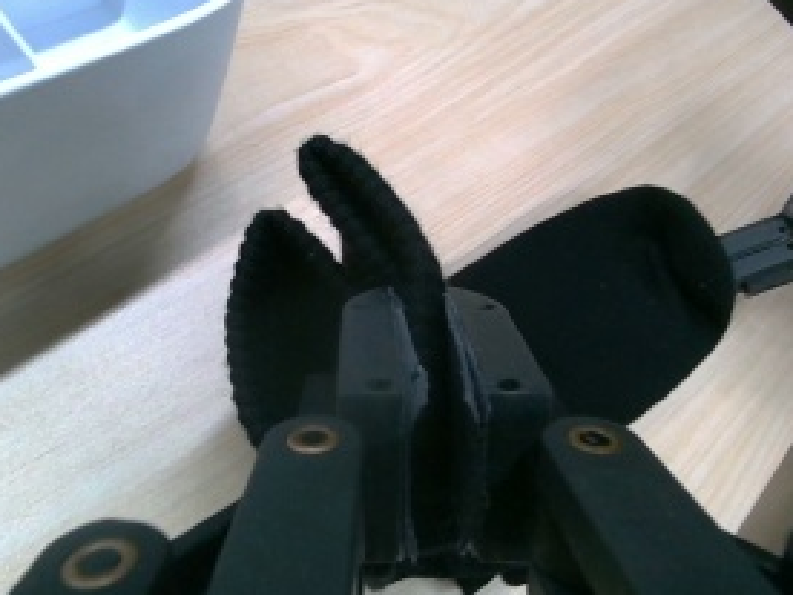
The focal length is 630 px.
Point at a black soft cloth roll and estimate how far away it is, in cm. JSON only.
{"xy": [610, 283], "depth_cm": 25.0}
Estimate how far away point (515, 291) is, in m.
0.234
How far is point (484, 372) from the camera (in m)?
0.081
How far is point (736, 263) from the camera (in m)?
0.252
